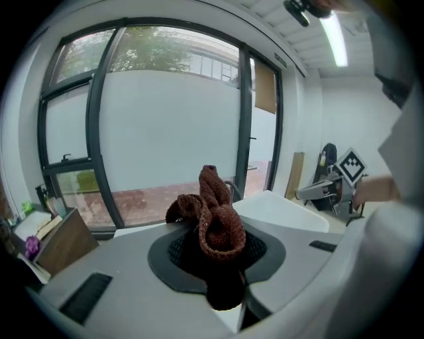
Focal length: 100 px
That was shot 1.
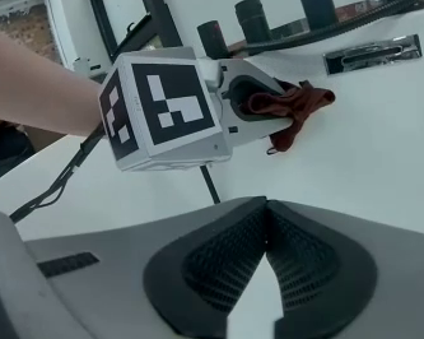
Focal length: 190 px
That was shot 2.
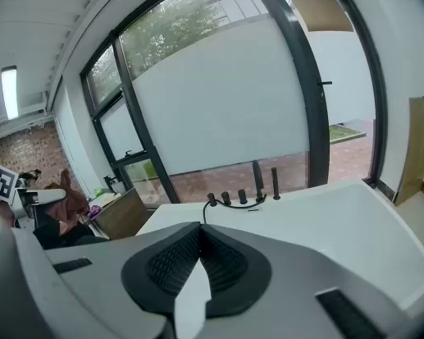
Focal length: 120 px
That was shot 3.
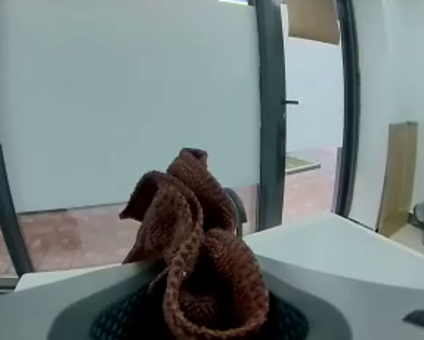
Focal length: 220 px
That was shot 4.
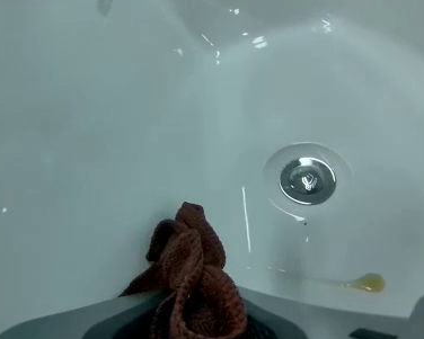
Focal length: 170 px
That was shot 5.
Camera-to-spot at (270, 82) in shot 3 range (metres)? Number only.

0.800

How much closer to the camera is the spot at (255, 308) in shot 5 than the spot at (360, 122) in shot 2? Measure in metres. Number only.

0.111

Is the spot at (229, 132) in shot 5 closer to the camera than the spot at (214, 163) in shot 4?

Yes

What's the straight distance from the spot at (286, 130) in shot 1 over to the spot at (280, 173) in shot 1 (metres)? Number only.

0.782

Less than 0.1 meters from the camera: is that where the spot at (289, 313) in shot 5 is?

Yes

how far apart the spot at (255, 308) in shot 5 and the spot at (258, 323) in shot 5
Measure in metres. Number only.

0.009

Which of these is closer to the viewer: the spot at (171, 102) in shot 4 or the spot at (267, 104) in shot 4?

spot at (171, 102) in shot 4

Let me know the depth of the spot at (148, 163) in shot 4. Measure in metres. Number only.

1.187

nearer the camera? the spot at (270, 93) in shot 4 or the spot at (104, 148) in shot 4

spot at (104, 148) in shot 4

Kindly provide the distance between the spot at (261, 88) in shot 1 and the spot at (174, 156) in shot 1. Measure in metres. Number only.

1.534

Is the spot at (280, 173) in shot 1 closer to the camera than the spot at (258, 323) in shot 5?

No

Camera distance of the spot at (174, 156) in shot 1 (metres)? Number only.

0.954

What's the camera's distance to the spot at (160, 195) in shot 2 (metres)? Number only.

0.682

